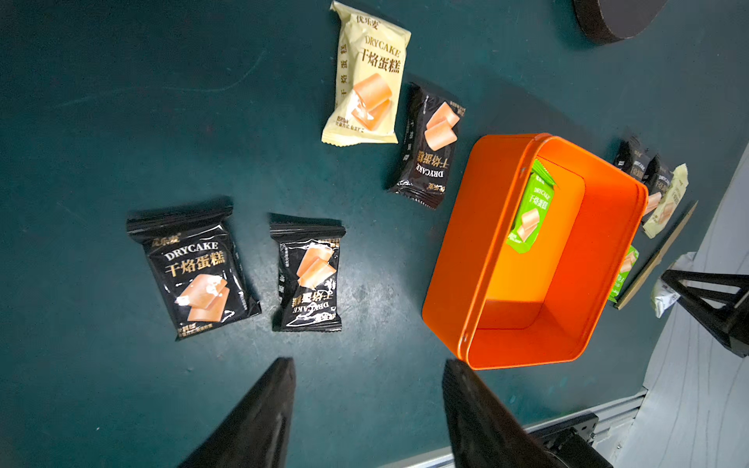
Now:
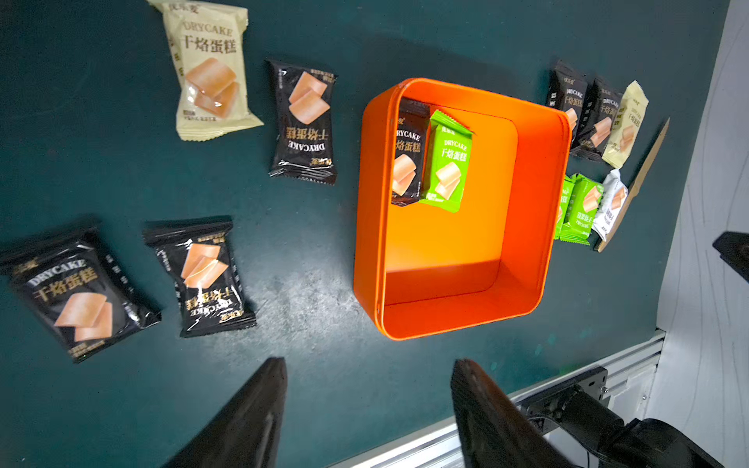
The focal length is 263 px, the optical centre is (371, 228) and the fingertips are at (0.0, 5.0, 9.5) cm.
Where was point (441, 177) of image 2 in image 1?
[524, 220]
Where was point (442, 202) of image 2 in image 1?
[518, 243]
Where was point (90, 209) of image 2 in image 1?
[226, 192]
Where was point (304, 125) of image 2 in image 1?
[431, 151]
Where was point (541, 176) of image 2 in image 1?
[606, 237]
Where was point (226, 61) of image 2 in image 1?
[388, 79]
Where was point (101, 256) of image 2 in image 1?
[229, 240]
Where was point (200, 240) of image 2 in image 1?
[319, 242]
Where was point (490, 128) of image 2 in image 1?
[568, 183]
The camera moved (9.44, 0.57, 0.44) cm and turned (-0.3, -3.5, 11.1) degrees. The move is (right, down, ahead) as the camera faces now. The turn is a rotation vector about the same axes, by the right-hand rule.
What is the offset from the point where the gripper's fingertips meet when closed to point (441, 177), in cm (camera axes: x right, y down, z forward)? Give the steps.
Match in image 1: (524, 220)
Lens distortion: small
Corrected for the turn = (524, 220) rotated by (0.3, 3.5, -11.1) degrees = (542, 186)
Shift in x = 542 − 441 = 101 px
Pixels from centre = 542 − 371 = 171 px
Depth = (focal length × move right − pixels from centre × move ahead) / shift = (263 × 9.44 − 171 × 0.44) / 101 = (2482.72 − 75.24) / 101 = 2407.48 / 101 = 23.8 cm
Right of the camera ≈ 6.4 cm
Down from the camera ≈ -4.3 cm
Offset = (right, down, depth) − fingertips = (6.4, -4.3, 23.8) − (0.0, 5.0, 9.5) = (6.4, -9.3, 14.3) cm
Would the fingertips close on that exact spot? no
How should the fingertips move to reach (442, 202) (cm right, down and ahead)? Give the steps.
Match in image 1: (518, 243)
Lens distortion: small
Corrected for the turn = (518, 243) rotated by (0.3, 3.5, -11.1) degrees = (540, 211)
Shift in x = 540 − 442 = 98 px
Pixels from centre = 540 − 371 = 169 px
Depth = (focal length × move right − pixels from centre × move ahead) / shift = (263 × 9.44 − 169 × 0.44) / 98 = (2482.72 − 74.36) / 98 = 2408.36 / 98 = 24.6 cm
Right of the camera ≈ 6.7 cm
Down from the camera ≈ -2.2 cm
Offset = (right, down, depth) − fingertips = (6.7, -2.2, 24.6) − (0.0, 5.0, 9.5) = (6.7, -7.2, 15.1) cm
Would the fingertips close on that exact spot? no
